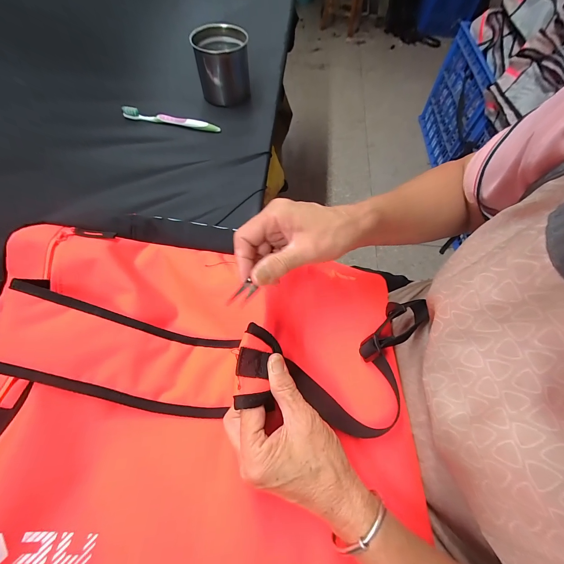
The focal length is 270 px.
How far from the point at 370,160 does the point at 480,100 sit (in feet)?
1.83

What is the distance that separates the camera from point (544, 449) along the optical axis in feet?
0.48

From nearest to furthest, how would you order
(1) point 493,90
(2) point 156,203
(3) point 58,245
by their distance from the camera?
(3) point 58,245 < (2) point 156,203 < (1) point 493,90

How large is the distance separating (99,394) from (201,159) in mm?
384

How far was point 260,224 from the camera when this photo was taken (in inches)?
9.32

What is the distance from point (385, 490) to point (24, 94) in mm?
910

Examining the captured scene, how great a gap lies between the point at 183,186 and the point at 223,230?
131 millimetres

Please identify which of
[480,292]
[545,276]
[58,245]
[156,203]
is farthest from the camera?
[156,203]

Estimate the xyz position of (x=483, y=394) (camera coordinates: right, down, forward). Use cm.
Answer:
(14.0, 7.8, 18.6)

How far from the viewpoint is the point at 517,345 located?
0.17 m

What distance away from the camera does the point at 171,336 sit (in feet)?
0.98

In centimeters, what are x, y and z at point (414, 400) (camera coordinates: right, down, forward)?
(14.4, 12.9, 29.0)

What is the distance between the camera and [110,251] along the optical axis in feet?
1.03

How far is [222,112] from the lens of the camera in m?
0.54

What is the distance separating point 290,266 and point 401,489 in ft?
0.74

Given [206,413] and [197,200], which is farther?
[197,200]

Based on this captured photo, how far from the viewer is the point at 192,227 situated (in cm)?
36.3

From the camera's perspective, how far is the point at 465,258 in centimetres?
24.3

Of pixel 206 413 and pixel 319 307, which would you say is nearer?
pixel 206 413

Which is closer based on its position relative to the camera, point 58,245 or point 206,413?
point 206,413

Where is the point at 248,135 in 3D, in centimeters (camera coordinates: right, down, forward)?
(-6.4, -28.0, 51.3)

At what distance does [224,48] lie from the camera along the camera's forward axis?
0.53 m

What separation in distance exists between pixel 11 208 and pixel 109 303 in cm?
28.7
